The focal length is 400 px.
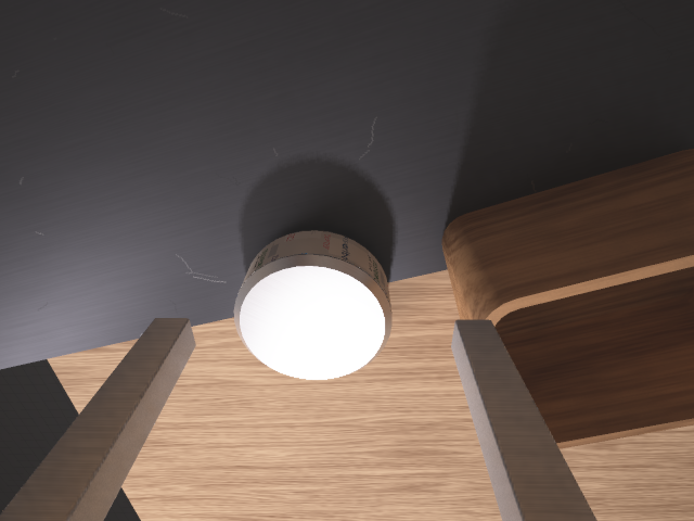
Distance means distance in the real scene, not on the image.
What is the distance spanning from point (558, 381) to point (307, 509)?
268 millimetres

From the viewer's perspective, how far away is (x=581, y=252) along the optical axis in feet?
0.51

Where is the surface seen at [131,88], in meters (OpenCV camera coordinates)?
(-0.100, -0.080, 0.185)

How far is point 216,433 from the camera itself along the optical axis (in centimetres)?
31.2

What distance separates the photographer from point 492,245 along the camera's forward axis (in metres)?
0.18

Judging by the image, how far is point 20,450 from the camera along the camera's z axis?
5.806 ft

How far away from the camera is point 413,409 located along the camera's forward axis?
0.964 ft

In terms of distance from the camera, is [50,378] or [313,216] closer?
[313,216]

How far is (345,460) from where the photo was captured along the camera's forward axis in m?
0.33

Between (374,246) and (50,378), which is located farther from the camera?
(50,378)

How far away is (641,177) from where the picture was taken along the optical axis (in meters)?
0.19

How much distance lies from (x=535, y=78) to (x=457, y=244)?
0.08 meters

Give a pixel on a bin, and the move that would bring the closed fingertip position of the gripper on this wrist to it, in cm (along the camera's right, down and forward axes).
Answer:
(601, 335), offset (15.4, 2.4, 12.4)

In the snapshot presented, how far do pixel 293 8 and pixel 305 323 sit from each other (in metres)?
0.15

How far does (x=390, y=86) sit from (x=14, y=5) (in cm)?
16.5

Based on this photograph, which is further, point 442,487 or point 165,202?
point 442,487

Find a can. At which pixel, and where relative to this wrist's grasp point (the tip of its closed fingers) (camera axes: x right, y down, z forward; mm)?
(315, 305), offset (-10, 3, 96)

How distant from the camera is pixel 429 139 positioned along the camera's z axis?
19.4 cm

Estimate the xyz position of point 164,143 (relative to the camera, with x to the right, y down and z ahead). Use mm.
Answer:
(-91, -58, 197)
